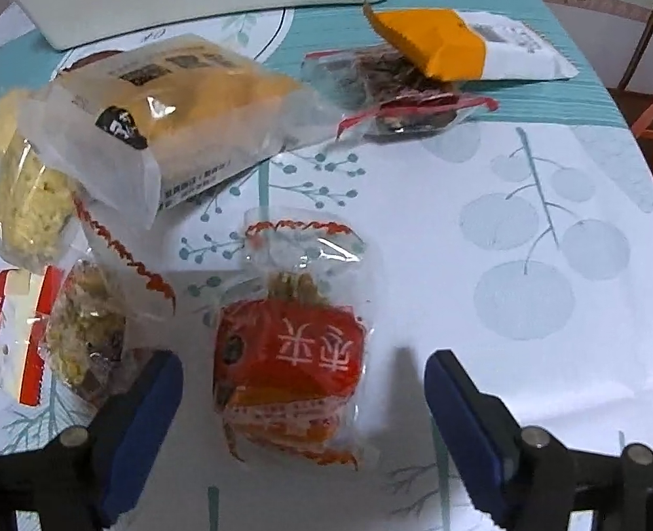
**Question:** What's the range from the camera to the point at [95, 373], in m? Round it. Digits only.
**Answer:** 0.12

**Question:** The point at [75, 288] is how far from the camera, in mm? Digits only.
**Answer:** 121

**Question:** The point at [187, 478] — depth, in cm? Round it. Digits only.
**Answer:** 13

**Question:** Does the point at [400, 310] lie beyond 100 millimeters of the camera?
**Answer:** Yes

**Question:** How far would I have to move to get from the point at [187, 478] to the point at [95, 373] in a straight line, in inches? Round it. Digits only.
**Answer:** 2

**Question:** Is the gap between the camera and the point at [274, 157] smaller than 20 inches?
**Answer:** Yes

